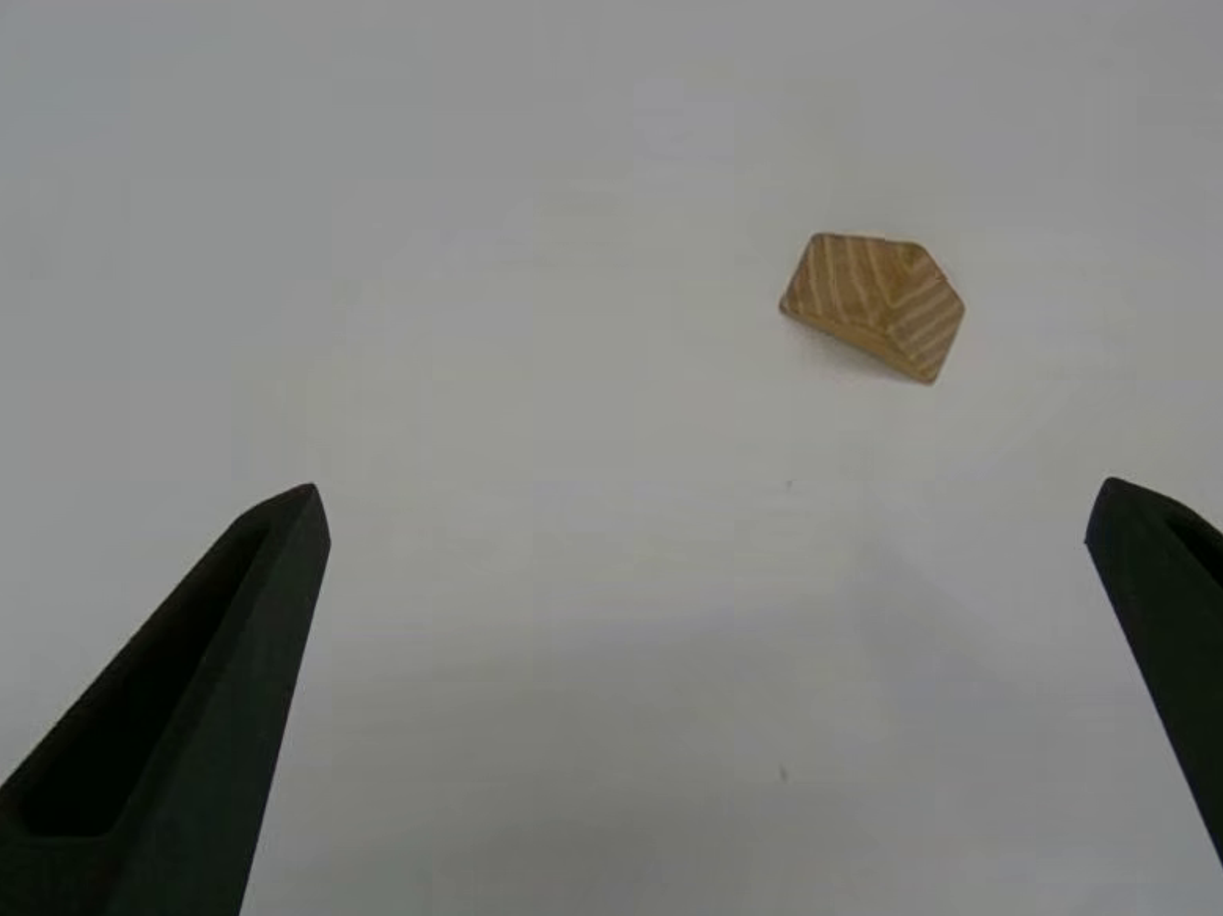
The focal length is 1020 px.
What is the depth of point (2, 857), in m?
0.072
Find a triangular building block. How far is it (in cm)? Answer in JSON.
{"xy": [874, 307], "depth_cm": 26.6}
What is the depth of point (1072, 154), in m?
0.288
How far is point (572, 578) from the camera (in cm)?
27.8
